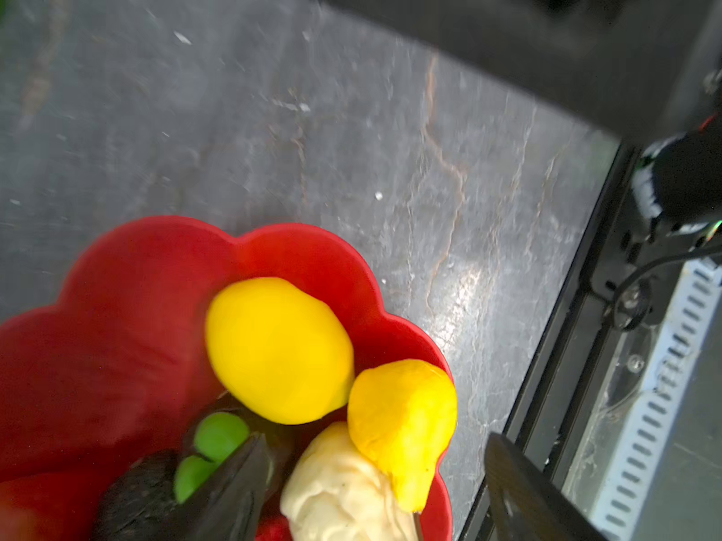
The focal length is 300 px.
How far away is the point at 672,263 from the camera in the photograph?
0.219 meters

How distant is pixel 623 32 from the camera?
45 millimetres

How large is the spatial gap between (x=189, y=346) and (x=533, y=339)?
244mm

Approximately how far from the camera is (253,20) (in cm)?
22.0

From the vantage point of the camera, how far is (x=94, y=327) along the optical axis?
17.0cm

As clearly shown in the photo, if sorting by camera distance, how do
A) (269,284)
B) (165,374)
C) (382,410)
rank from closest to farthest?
(382,410) < (269,284) < (165,374)

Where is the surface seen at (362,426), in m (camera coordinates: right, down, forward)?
(0.001, 0.072, 0.148)

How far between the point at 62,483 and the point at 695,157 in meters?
0.407

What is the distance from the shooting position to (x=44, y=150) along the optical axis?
8.13 inches

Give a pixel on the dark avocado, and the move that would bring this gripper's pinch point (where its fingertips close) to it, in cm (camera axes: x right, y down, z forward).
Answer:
(139, 496), offset (-11.5, 5.4, 6.4)

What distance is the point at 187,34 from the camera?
216 millimetres

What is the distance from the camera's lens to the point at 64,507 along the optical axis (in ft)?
0.490

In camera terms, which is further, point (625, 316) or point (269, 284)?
point (625, 316)

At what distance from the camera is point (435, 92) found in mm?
227

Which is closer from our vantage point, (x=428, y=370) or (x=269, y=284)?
(x=428, y=370)

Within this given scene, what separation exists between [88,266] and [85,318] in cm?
2.8

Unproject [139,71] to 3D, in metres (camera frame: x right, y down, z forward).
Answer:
(-0.147, -0.124, 0.213)

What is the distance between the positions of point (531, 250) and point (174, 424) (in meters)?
0.277
